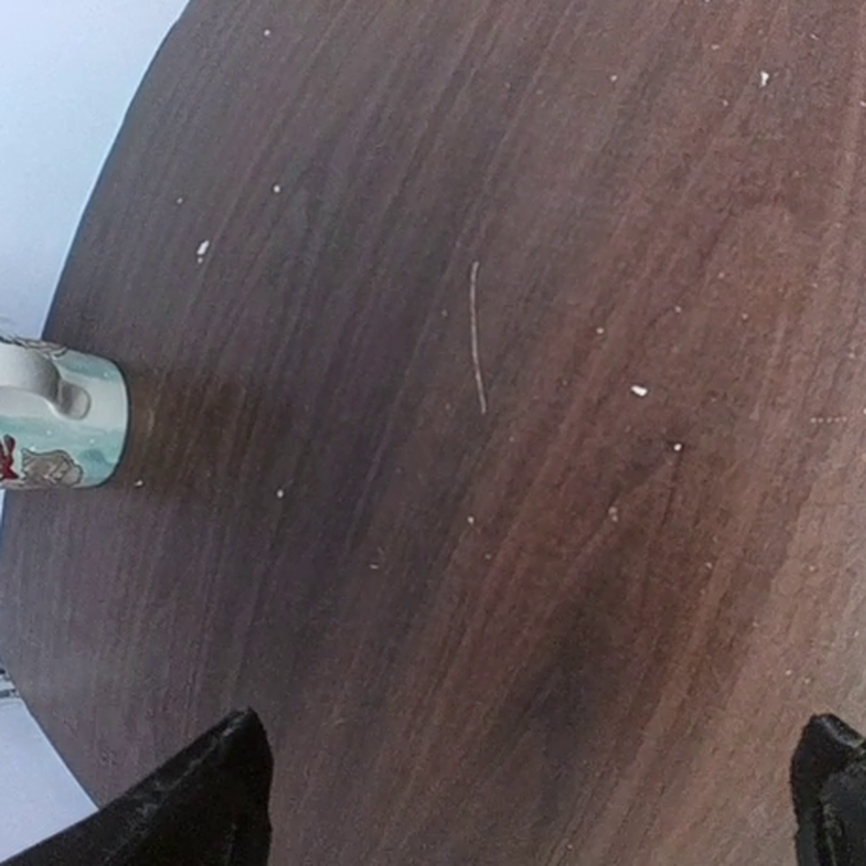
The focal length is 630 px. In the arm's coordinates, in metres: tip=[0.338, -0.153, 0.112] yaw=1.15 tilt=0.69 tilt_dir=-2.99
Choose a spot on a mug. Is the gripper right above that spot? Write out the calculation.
Mug: at (8, 413)
Going straight down, the gripper lands at: (663, 647)
Offset right in the picture ≈ -0.272 m
Offset up in the picture ≈ 0.078 m
Picture right, in the arm's axes = (cos(yaw), sin(yaw)) = (cos(1.15), sin(1.15)) = (0.408, 0.913)
Picture up, in the arm's axes = (-sin(yaw), cos(yaw)) = (-0.913, 0.408)
Move = offset right × picture right + offset up × picture up = -0.272 × (0.408, 0.913) + 0.078 × (-0.913, 0.408) = (-0.182, -0.217) m
New position = tip + move = (0.338, -0.153) + (-0.182, -0.217) = (0.156, -0.370) m
Distance to move = √((-0.182)² + (-0.217)²) = 0.283 m
Lined up (within 0.02 m)? 0.283 ≥ 0.02, so no
